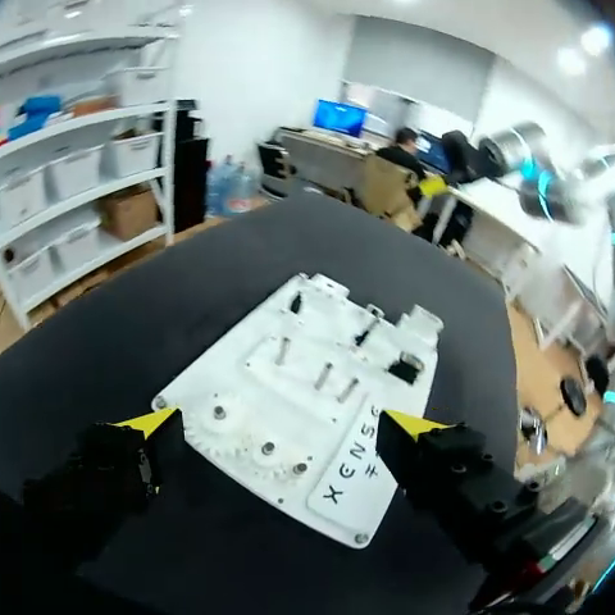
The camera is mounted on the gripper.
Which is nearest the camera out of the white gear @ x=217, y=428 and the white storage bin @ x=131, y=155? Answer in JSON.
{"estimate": "white gear"}

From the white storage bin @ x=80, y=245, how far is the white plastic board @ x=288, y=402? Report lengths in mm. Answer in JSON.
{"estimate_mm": 1409}

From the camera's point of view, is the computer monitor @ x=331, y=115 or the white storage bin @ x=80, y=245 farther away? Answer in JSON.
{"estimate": "computer monitor"}

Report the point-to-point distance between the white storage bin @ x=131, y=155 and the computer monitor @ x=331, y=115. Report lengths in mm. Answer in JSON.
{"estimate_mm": 2438}

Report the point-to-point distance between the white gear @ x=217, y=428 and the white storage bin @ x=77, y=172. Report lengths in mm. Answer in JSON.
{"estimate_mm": 1372}

